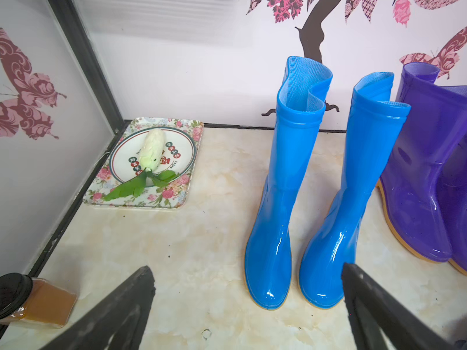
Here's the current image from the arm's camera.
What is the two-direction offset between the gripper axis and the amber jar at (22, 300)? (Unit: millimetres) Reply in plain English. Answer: The end effector points straight at the amber jar at (22, 300) after shifting 264 mm left and 148 mm down.
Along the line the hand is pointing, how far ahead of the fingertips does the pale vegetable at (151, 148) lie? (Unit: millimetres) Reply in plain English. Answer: The approach depth from the fingertips to the pale vegetable at (151, 148) is about 374 mm.
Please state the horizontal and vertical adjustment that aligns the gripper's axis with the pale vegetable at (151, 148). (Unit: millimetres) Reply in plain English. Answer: In gripper coordinates, pointing the fingers straight at the pale vegetable at (151, 148) calls for a shift of 221 mm left and 84 mm down.
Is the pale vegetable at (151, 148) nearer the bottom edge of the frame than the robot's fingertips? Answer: No.
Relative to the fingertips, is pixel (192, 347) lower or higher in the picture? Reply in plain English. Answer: Pixel (192, 347) is lower in the picture.
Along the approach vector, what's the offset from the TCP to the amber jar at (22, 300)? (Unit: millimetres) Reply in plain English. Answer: Measured along the approach axis, the fingertips are short of the amber jar at (22, 300) by 79 mm.
